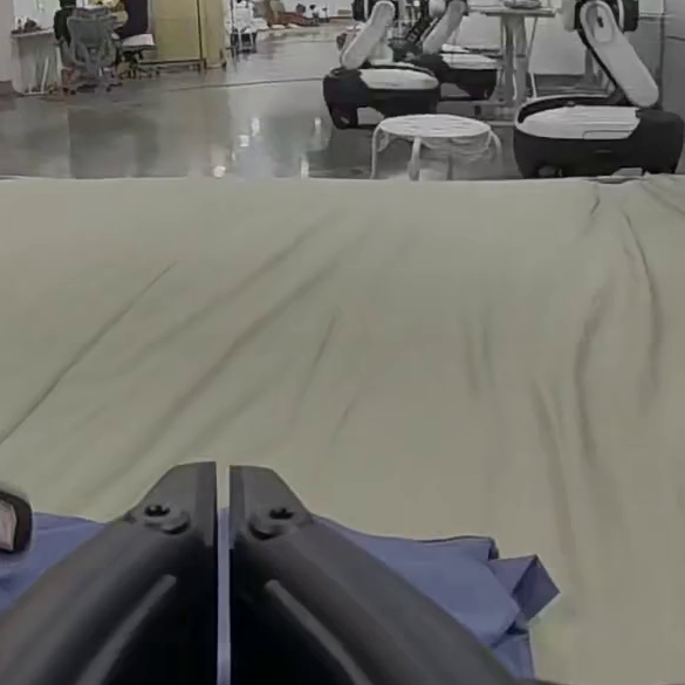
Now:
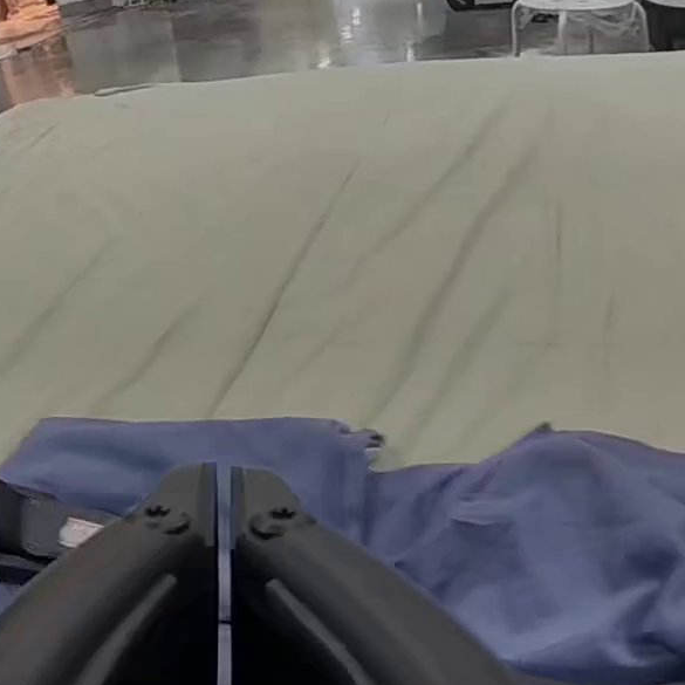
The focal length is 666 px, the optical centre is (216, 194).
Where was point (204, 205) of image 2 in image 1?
[23, 291]
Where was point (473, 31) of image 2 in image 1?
[354, 148]
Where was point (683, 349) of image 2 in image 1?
[406, 447]
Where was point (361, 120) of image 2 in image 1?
[187, 226]
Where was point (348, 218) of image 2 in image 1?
[143, 314]
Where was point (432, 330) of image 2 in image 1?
[182, 415]
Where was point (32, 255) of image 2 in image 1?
out of view
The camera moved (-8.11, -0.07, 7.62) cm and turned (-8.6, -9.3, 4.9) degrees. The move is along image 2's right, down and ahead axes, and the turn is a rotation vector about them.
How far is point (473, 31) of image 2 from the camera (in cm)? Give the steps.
In image 1: (354, 148)
Lens distortion: too large to triangulate
Depth ≈ 340.5 cm
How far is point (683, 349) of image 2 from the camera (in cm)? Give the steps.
In image 1: (406, 447)
Lens distortion: too large to triangulate
Depth ≈ 34.9 cm
